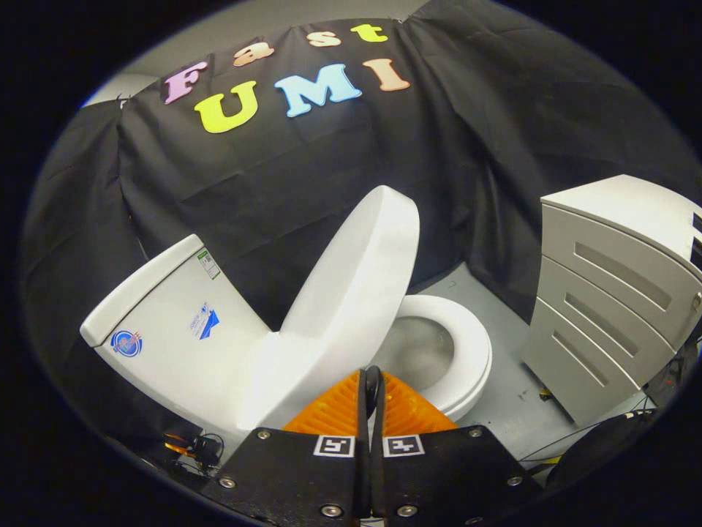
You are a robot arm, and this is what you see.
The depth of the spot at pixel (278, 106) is 852 mm.
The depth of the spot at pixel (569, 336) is 310 mm.
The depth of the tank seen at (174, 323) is 311 mm.
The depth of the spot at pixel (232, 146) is 875 mm.
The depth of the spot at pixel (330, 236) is 1063 mm.
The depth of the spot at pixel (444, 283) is 1135 mm.
